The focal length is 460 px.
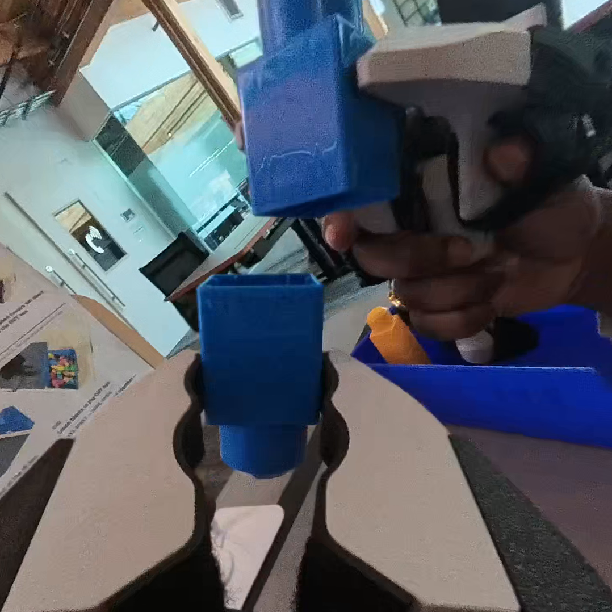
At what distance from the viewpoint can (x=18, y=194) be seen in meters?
4.779

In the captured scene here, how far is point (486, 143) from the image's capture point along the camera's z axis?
0.160m

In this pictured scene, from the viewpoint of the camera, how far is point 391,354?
0.538 meters

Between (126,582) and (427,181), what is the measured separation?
0.182 m

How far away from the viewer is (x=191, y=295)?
3.461 meters

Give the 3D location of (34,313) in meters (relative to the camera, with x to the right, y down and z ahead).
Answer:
(-0.312, 0.013, 0.496)

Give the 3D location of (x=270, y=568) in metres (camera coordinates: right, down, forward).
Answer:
(-0.041, 0.301, 0.469)

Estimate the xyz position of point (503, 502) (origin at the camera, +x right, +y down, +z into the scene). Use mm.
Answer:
(33, 35, 77)

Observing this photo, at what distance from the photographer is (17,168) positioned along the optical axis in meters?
4.866

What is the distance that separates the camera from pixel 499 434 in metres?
0.456

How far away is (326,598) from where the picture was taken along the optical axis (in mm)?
68

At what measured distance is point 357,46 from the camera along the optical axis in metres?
0.125

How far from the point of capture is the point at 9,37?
15.478 feet
